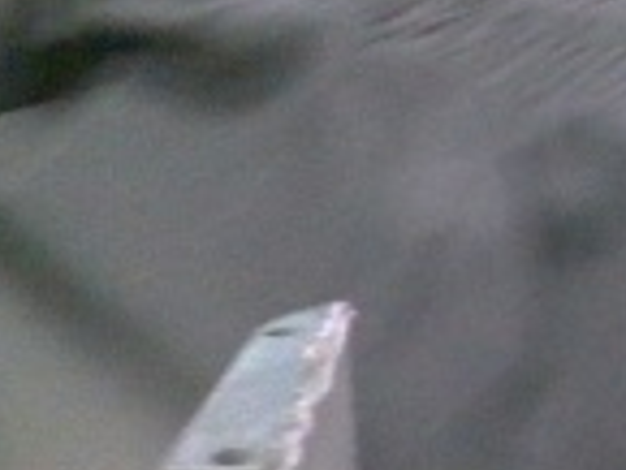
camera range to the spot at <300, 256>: 0.211 metres.
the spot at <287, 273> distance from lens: 0.209 metres.
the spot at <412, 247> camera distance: 0.200 metres.
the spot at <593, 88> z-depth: 0.217 metres.
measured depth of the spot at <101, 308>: 0.214 metres.
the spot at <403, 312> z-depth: 0.191 metres.
